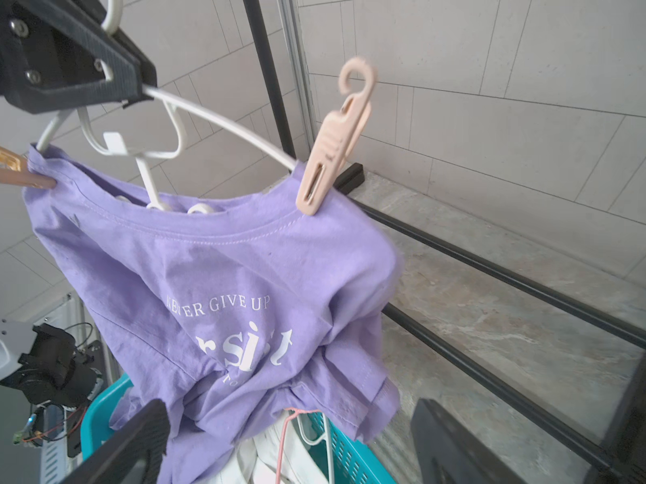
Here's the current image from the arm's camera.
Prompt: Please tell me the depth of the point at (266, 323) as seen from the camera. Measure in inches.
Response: 9.5 in

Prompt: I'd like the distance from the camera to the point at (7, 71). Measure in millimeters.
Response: 144 mm

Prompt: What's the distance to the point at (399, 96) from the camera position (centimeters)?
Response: 59.5 cm

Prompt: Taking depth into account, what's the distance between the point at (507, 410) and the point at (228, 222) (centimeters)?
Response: 39.6 cm

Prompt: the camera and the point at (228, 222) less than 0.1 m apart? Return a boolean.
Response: false

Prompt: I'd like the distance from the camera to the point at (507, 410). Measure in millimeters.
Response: 356 mm

